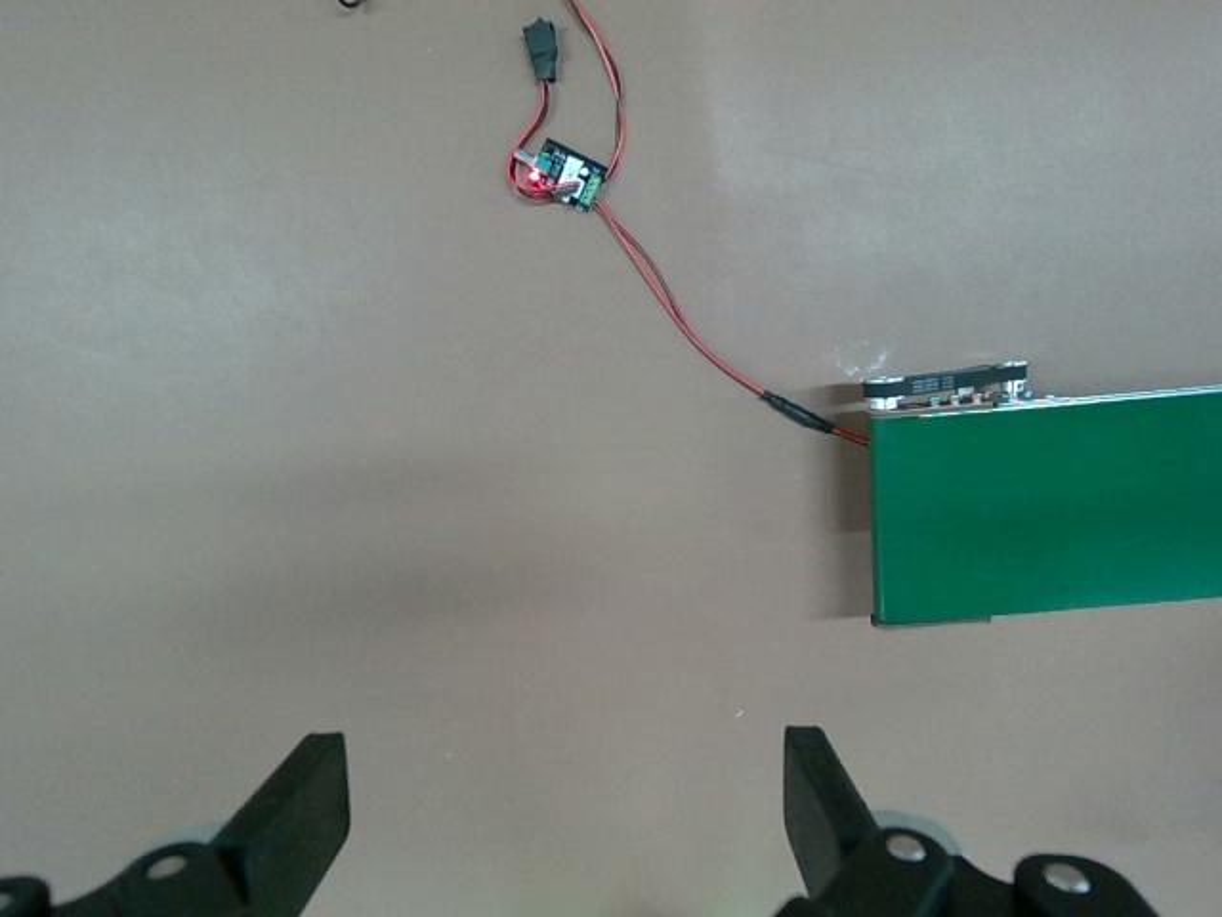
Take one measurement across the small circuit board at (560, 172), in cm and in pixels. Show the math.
Physical span ~ 5.3 cm
Opposite edges: (532, 159), (599, 192)
Span in the image = sqrt((599 - 532)**2 + (192 - 159)**2) = 75 px
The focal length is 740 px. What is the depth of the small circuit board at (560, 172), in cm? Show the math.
Depth = focal length * physical span / span in the image = 740 * 5.3 / 75 = 52.3 cm
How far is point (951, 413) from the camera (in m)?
0.50
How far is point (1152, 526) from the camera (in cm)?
50.5
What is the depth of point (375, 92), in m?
0.53
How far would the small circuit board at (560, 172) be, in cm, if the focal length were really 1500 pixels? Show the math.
Depth = focal length * physical span / span in the image = 1500 * 5.3 / 75 = 106.0 cm
